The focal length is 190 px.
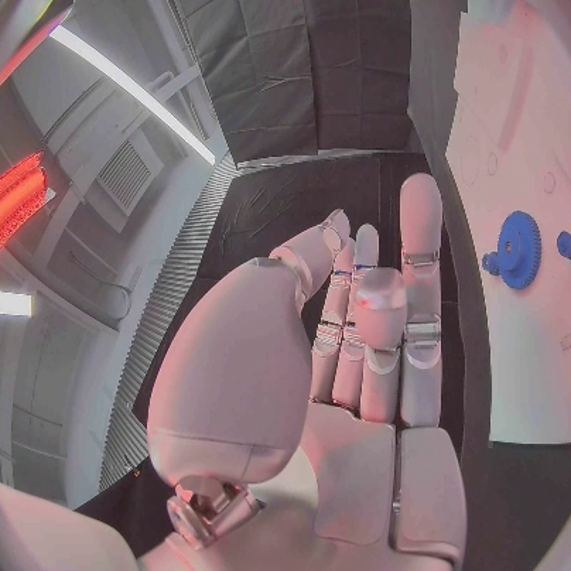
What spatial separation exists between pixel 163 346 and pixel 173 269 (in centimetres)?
49.9

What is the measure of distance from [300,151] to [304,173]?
170mm

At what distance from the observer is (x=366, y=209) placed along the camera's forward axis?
35.47 inches

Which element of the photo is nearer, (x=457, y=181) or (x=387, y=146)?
(x=457, y=181)

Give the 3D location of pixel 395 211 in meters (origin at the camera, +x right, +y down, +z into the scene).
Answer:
(0.544, -0.301, 0.838)

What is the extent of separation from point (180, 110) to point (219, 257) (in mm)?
2462

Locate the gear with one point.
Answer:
(517, 249)

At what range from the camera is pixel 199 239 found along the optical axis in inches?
50.98

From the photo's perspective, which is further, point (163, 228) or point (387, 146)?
point (163, 228)

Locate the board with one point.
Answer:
[544,361]

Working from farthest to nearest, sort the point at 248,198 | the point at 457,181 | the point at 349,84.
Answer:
the point at 248,198 → the point at 349,84 → the point at 457,181

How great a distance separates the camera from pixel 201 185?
1746 mm

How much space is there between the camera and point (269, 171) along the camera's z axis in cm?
136.6

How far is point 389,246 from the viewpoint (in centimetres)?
77.2

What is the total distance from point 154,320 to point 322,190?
4.133 feet

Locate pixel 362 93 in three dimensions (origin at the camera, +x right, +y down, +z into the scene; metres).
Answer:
(0.430, -0.887, 0.843)

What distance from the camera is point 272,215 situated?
1.12 m

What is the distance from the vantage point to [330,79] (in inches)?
32.81

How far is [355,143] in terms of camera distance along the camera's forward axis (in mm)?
1102
